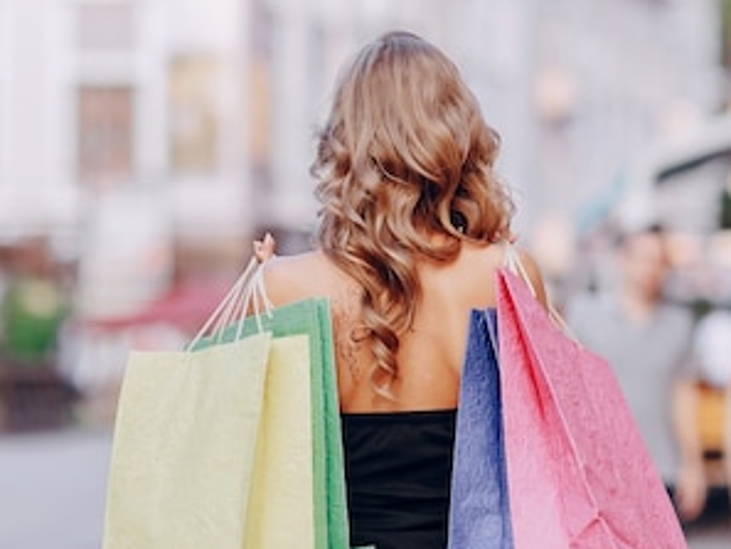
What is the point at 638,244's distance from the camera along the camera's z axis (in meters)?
9.29

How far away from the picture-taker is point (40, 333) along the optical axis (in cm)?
3282

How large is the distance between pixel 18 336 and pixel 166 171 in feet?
27.1

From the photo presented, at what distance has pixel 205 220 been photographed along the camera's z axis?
40522 millimetres

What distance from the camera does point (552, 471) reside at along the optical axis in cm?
316

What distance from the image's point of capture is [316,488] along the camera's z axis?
325 cm

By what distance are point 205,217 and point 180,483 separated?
37393 mm

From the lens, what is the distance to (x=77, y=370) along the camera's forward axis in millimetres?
38380

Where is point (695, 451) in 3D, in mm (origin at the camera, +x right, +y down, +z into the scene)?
(1283, 690, 9156)

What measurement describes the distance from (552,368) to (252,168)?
3750 centimetres

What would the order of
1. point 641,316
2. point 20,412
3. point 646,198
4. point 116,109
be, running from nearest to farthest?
1. point 641,316
2. point 646,198
3. point 20,412
4. point 116,109

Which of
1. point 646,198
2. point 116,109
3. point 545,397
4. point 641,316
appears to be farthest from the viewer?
point 116,109

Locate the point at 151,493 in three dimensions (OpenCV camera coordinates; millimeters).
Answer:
(-296, 303, 3277)

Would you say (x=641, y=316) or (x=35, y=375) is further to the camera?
(x=35, y=375)

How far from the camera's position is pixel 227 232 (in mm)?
40547

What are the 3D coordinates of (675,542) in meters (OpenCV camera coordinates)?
(0.43, 0.37, 3.28)

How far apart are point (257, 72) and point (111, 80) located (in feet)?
8.30

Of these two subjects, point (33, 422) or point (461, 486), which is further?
point (33, 422)

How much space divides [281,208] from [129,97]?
11.2ft

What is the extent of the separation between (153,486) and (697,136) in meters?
13.6

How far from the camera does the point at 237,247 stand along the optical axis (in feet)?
133

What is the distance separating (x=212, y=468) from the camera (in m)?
3.25

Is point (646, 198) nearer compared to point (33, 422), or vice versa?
point (646, 198)
